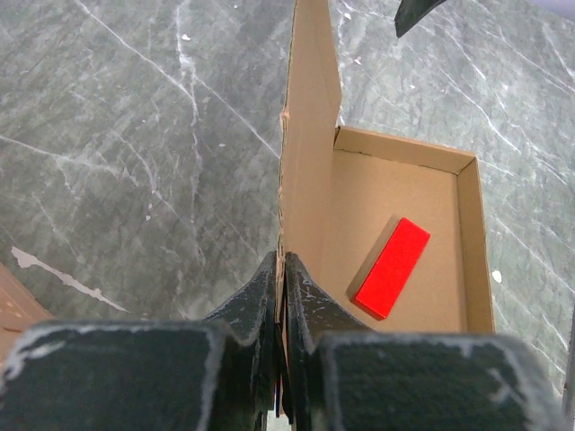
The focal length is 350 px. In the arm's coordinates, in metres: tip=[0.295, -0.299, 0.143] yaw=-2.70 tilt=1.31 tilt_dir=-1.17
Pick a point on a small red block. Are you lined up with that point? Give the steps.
Small red block: at (380, 291)
Spot straight below the gripper: (268, 314)
Offset right in the picture ≈ 0.086 m
Offset up in the picture ≈ 0.017 m
Picture right, in the arm's axes = (cos(yaw), sin(yaw)) = (cos(-2.70), sin(-2.70)) = (-0.904, -0.427)
Picture up, in the arm's axes = (-sin(yaw), cos(yaw)) = (0.427, -0.904)
Move = offset right × picture right + offset up × picture up = 0.086 × (-0.904, -0.427) + 0.017 × (0.427, -0.904) = (-0.070, -0.052) m
Target = tip + move = (0.295, -0.299) + (-0.070, -0.052) = (0.225, -0.351) m
Distance to move = √((-0.070)² + (-0.052)²) = 0.087 m
Lined up (within 0.02 m)? 0.087 ≥ 0.02, so no
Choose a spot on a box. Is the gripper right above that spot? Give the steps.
Box: at (350, 181)
Spot straight below the gripper: (268, 314)
Offset right in the picture ≈ 0.072 m
Offset up in the picture ≈ 0.121 m
Picture right, in the arm's axes = (cos(yaw), sin(yaw)) = (cos(-2.70), sin(-2.70)) = (-0.904, -0.427)
Picture up, in the arm's axes = (-sin(yaw), cos(yaw)) = (0.427, -0.904)
Move = offset right × picture right + offset up × picture up = 0.072 × (-0.904, -0.427) + 0.121 × (0.427, -0.904) = (-0.013, -0.140) m
Target = tip + move = (0.295, -0.299) + (-0.013, -0.140) = (0.282, -0.439) m
Distance to move = √((-0.013)² + (-0.140)²) = 0.141 m
Lined up (within 0.02 m)? 0.141 ≥ 0.02, so no
